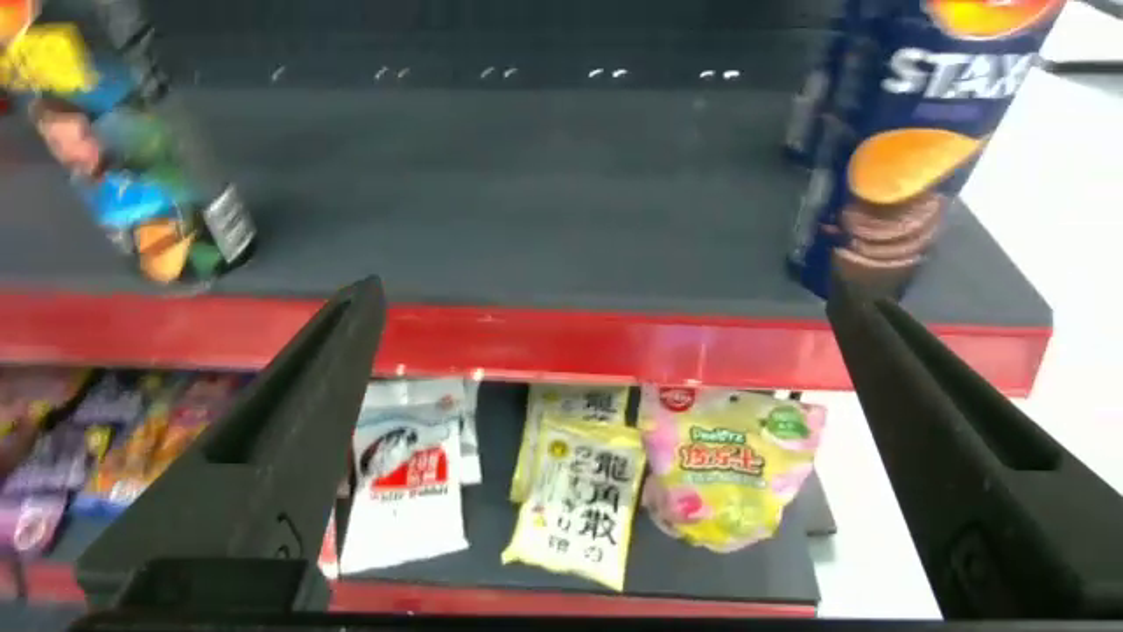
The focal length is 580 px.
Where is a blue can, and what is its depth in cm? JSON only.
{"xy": [904, 143], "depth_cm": 24.5}
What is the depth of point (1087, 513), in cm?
7.2
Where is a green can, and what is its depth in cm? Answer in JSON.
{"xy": [151, 167], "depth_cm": 27.3}
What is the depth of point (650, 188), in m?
0.408
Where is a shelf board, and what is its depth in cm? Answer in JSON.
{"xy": [525, 193], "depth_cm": 40.5}
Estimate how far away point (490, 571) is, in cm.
63.9
